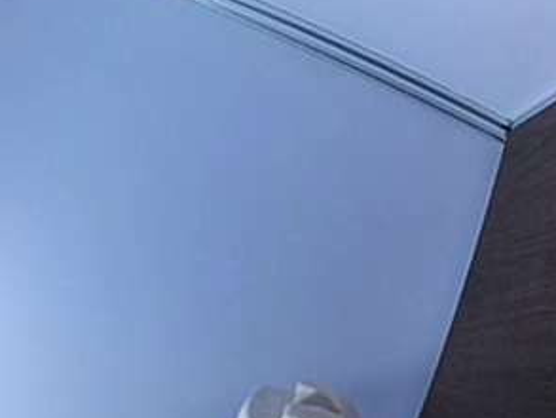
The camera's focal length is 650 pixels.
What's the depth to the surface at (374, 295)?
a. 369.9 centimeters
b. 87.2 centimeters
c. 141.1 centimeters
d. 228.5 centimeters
b
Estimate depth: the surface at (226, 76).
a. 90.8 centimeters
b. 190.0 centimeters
a
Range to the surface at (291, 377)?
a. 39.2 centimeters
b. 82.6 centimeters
b
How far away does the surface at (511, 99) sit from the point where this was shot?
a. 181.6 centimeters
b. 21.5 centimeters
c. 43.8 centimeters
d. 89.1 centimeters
d
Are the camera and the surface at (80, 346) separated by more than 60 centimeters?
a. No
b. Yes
b
